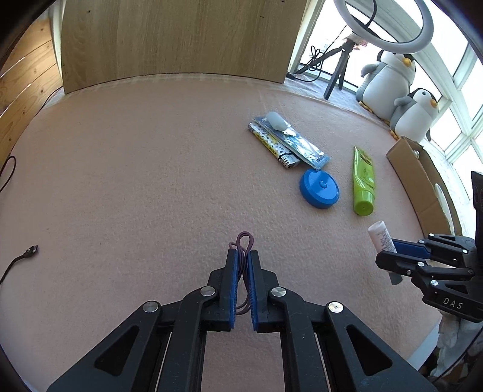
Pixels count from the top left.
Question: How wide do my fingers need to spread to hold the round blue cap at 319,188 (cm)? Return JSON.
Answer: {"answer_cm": 5}

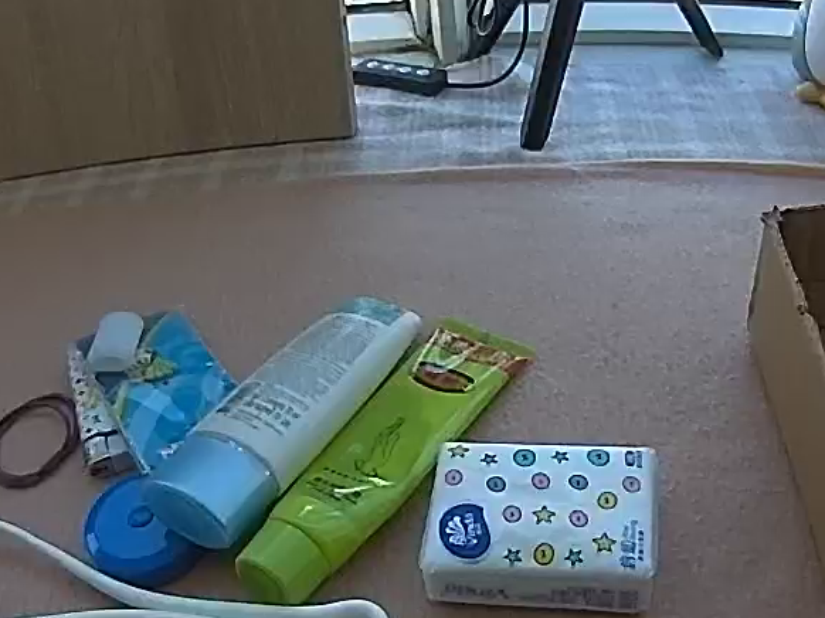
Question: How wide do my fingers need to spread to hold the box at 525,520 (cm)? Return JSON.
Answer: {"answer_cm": 7}

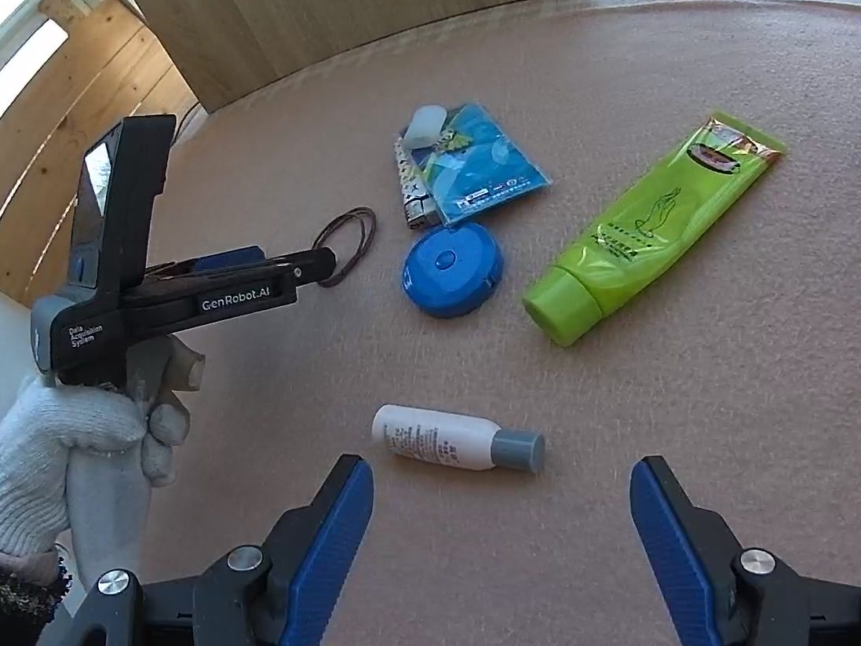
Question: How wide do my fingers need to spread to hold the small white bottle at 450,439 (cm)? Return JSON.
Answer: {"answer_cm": 2}

